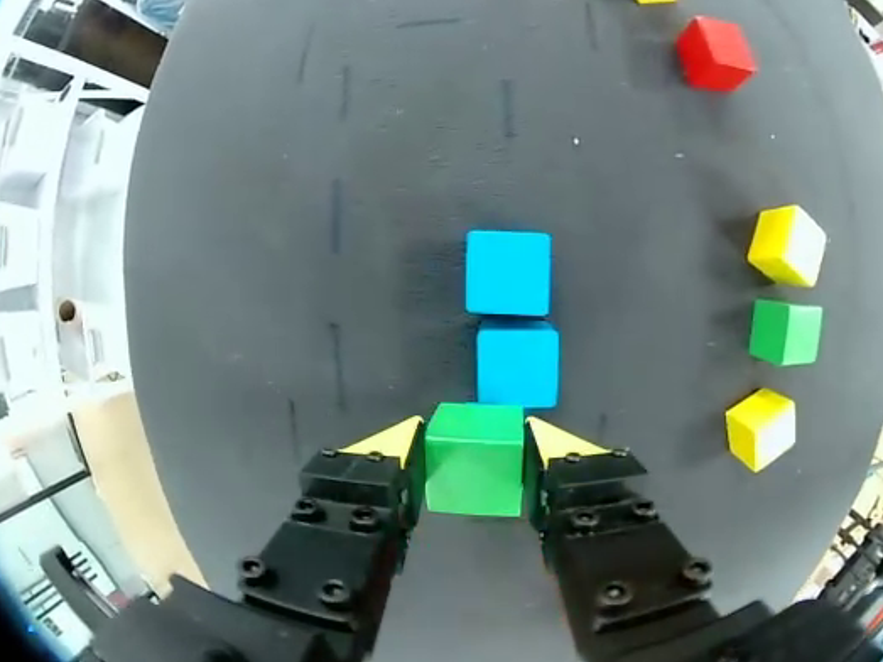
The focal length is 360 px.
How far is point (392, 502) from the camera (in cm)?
6.8
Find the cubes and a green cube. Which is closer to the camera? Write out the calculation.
Cubes: at (509, 276), depth: about 12.7 cm
Green cube: at (475, 466), depth: about 9.9 cm
Depths: 9.9 < 12.7
Closer to the camera: green cube
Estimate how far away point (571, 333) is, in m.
0.155
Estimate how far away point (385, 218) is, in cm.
16.0
